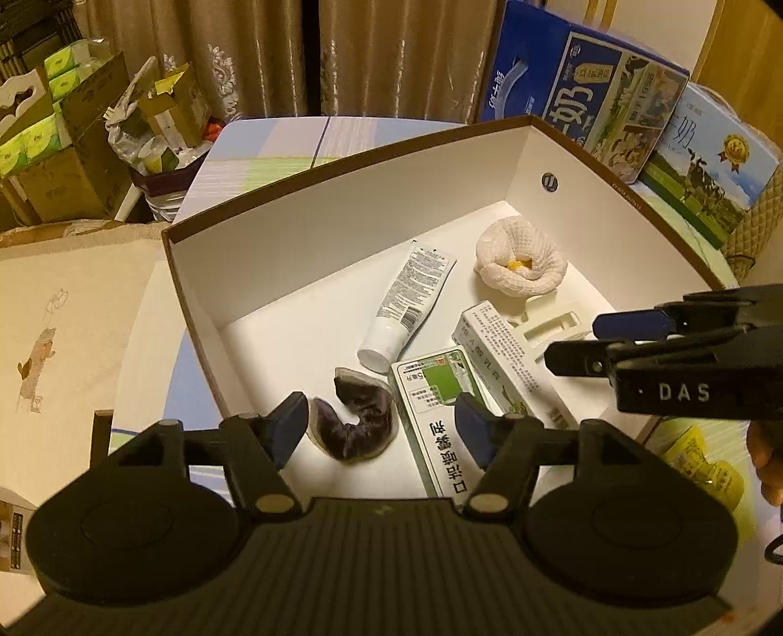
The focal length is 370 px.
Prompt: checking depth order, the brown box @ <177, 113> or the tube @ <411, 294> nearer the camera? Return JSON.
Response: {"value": "tube"}

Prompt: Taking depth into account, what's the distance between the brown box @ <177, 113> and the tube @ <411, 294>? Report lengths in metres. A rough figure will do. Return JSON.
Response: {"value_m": 0.81}

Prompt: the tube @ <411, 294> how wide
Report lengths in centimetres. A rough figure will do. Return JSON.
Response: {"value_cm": 4}

